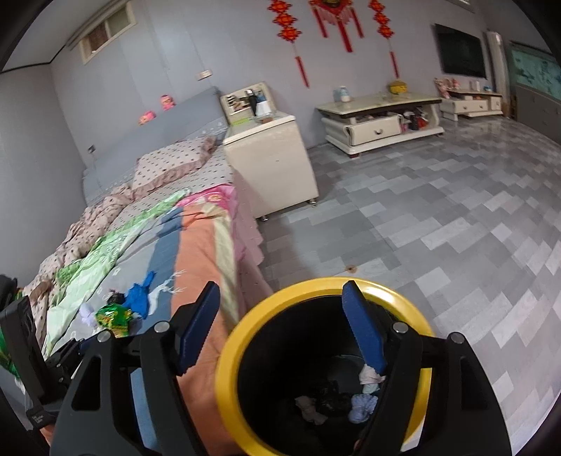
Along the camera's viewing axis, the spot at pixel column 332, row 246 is 1103 mm out.
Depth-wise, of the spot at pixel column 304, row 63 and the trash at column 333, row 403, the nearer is the trash at column 333, row 403.
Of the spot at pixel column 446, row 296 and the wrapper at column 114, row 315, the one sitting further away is the spot at pixel column 446, row 296.
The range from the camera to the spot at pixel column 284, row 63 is 1792 mm.
